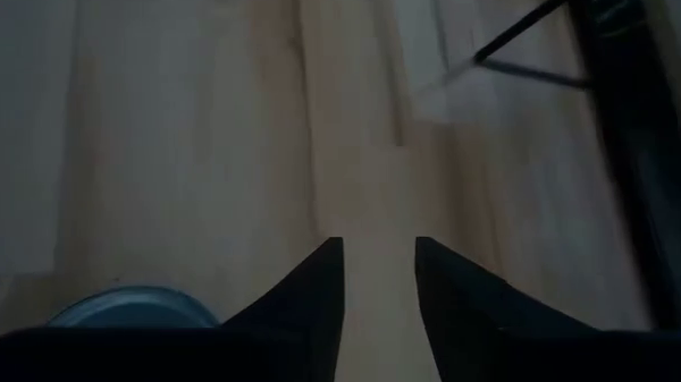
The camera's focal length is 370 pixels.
Q1. Measure the straight-line distance from the silver tin @ 126,306 to the point at 322,59. Use m. Number only.
A1. 0.205

Q2. Is the point at 353,372 farther from the camera than the point at 3,129, or is it the other way around?
A2. point at 353,372

Q3. What is the direct line distance between the point at 275,295 and the point at 143,30? Use m. Number only.
A3. 0.220

Q4. How far would I have to move to get from the point at 392,198 to the point at 3,129 in a straight line? Use m. Number only.
A4. 0.225

Q5. What's the range from the camera to the silver tin @ 126,306? Use m. Number only.
A5. 0.157

Q6. The point at 322,59 or the point at 143,30: which one is nearer the camera?
A6. point at 143,30

